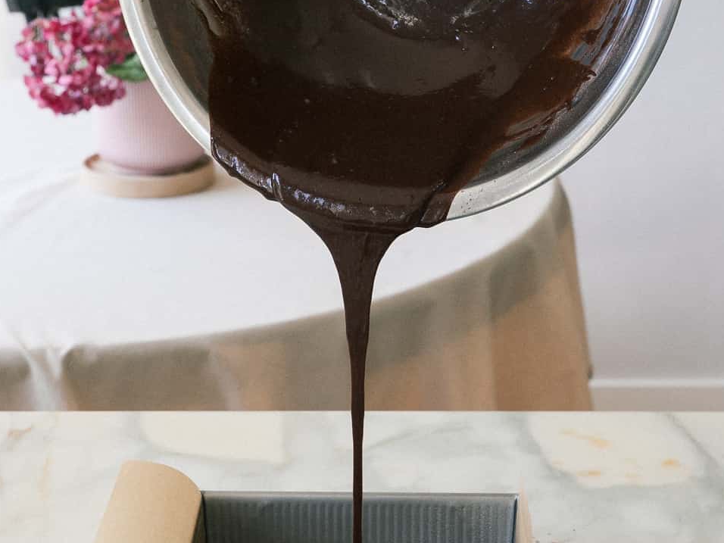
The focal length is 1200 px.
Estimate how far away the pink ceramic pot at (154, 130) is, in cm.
182.9
